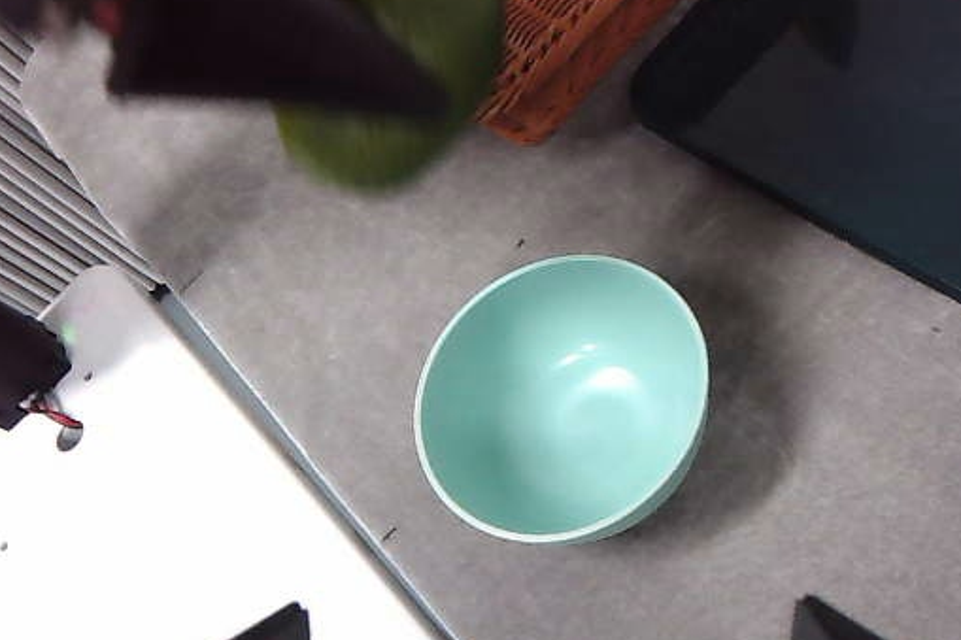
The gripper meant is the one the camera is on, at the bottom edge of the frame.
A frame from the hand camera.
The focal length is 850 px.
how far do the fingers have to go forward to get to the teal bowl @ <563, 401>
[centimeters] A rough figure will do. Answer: roughly 25 centimeters
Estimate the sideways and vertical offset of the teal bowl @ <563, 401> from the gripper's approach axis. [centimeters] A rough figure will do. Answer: 1 centimeter right / 6 centimeters down
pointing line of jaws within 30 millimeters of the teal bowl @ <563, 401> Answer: no
